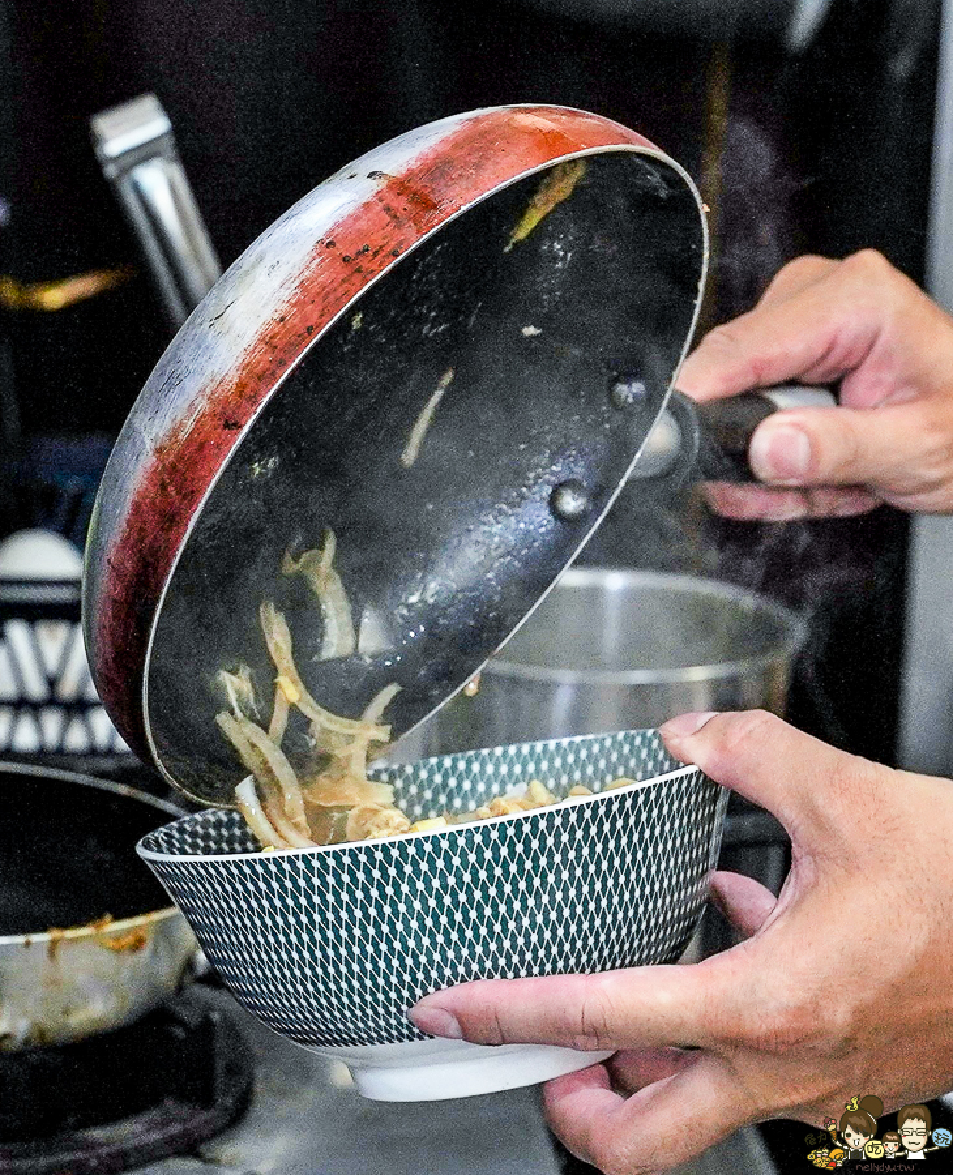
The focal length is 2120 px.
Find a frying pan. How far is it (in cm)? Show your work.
Pixel: (392, 424)
Edges: (115, 722), (653, 148)
Size in pixels = √((653 - 115)² + (722 - 148)²) = 787 px
True size ≈ 23.2 cm
Distance = focal length × true size / size in pixels = 2120 × 23.2 / 787 = 62.5 cm
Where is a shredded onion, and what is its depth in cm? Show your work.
Pixel: (293, 675)
Edges: (260, 609), (375, 742)
Size in pixels = √((375 - 260)² + (742 - 609)²) = 176 px
True size ≈ 5.5 cm
Distance = focal length × true size / size in pixels = 2120 × 5.5 / 176 = 66.2 cm
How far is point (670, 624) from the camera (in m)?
0.91
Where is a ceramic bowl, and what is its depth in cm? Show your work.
Pixel: (452, 904)
Edges: (212, 961), (718, 836)
Size in pixels = √((718 - 212)² + (961 - 836)²) = 521 px
True size ≈ 15.0 cm
Distance = focal length × true size / size in pixels = 2120 × 15.0 / 521 = 61.0 cm
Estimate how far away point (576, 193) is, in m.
0.61
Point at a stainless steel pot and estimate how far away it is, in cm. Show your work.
Pixel: (622, 662)
Edges: (398, 744), (798, 619)
Size in pixels = √((798 - 398)² + (744 - 619)²) = 419 px
True size ≈ 17.2 cm
Distance = focal length × true size / size in pixels = 2120 × 17.2 / 419 = 87.0 cm
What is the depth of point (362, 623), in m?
0.68
